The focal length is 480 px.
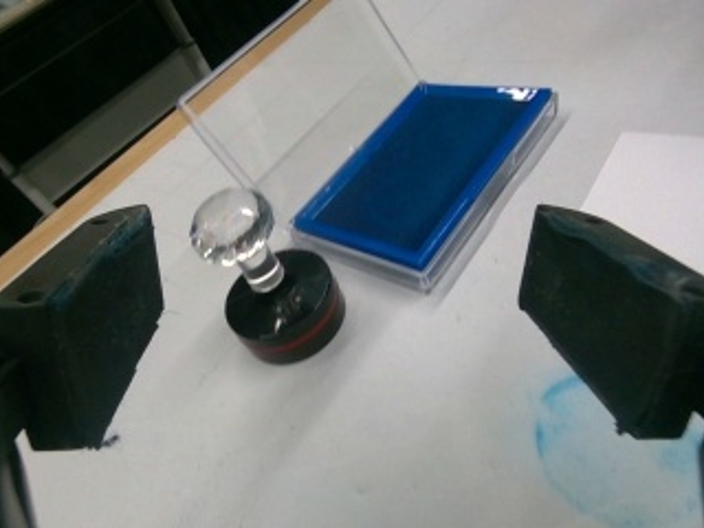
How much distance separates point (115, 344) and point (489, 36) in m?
0.357

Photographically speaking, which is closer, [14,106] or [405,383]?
[405,383]

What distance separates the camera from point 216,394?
214 millimetres

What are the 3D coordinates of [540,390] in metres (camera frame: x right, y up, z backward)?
(0.066, -0.045, -0.172)

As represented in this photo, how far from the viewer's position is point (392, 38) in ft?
0.977

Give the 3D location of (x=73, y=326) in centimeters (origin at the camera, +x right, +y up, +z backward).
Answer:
(-4.1, -0.9, -6.7)

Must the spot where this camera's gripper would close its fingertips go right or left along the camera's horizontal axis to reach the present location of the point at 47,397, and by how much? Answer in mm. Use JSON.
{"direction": "left", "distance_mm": 42}

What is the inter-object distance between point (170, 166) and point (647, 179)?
33.1cm

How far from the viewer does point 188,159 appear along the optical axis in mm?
385

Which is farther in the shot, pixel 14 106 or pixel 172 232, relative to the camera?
pixel 14 106

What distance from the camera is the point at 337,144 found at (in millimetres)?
285

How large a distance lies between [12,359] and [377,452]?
13.6 cm

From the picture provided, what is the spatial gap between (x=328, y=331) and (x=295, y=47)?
159mm

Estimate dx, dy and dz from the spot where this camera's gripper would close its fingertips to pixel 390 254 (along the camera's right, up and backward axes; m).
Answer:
(0.020, 0.000, -0.109)

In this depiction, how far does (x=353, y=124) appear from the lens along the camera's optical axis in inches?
11.38

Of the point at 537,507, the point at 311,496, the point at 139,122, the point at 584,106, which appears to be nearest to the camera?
the point at 537,507

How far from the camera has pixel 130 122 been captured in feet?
5.380

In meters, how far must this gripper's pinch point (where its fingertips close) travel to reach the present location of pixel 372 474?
0.101

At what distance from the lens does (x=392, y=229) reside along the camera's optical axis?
0.752ft

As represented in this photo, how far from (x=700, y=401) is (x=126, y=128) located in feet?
6.068

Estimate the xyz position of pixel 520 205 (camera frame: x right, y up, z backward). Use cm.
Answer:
(8.0, 2.8, -23.4)

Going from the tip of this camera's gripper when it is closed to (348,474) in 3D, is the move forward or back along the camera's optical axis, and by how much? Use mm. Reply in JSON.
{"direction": "forward", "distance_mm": 65}

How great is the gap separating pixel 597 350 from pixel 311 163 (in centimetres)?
21.3

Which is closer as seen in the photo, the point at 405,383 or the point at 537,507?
the point at 537,507

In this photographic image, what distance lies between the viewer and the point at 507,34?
34.8 cm

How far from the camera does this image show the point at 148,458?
0.661 feet

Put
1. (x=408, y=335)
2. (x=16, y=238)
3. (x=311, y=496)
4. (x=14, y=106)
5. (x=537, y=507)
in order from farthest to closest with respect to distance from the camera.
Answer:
(x=16, y=238) → (x=14, y=106) → (x=408, y=335) → (x=311, y=496) → (x=537, y=507)
